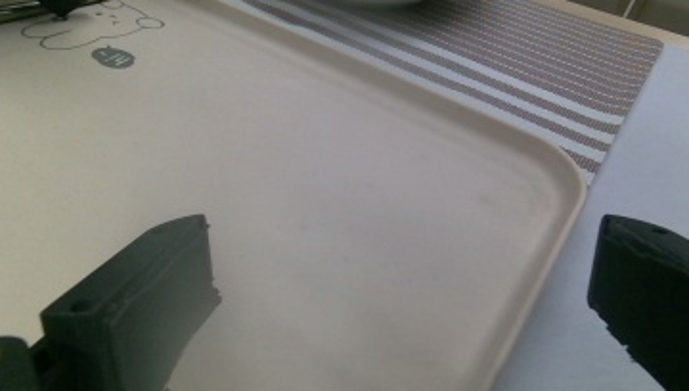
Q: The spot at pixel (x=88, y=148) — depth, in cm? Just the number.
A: 20.0
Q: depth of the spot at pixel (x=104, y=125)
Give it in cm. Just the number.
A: 21.2
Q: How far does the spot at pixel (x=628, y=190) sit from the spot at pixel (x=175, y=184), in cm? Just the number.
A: 21.5
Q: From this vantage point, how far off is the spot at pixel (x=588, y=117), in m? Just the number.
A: 0.240
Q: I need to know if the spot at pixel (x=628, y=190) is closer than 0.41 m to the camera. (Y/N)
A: Y
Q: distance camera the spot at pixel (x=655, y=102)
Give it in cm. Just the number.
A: 25.8
